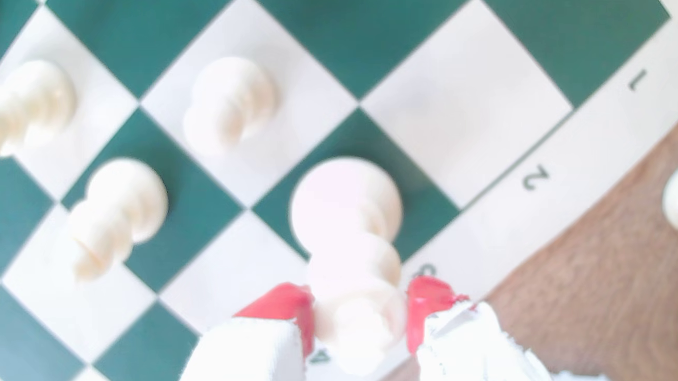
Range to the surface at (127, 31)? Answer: Looks like 13.9cm.
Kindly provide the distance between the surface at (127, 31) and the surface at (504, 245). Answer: About 10.4cm.
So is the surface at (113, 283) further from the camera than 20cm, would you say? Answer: no
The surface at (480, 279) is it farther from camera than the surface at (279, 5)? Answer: yes
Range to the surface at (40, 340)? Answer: 16.9cm from the camera.
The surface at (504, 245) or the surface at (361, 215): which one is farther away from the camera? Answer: The surface at (504, 245), by depth.
